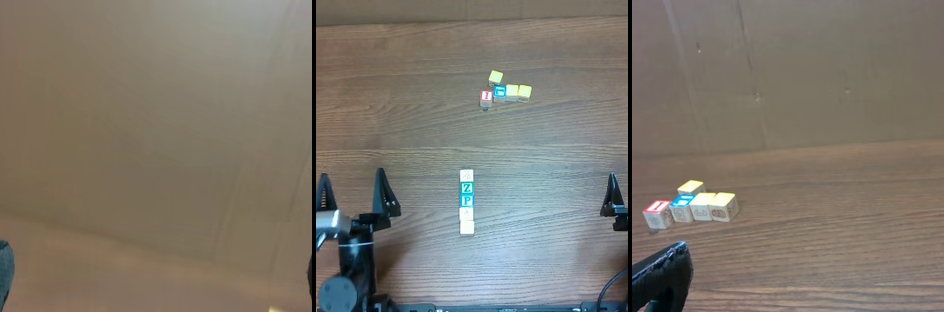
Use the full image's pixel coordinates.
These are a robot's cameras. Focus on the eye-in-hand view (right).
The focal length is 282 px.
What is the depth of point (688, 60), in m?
0.570
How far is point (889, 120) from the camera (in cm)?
61.0
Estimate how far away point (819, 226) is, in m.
0.390
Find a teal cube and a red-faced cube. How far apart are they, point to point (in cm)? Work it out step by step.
Teal cube: at (681, 208), depth ≈ 41.3 cm
Red-faced cube: at (657, 213), depth ≈ 40.5 cm
Difference in the image plane ≈ 3.2 cm
Depth difference = 41.3 - 40.5 = 0.8 cm
Distance = √(difference in the image plane² + depth difference²) = √(3.2² + 0.8²) = 3.3 cm
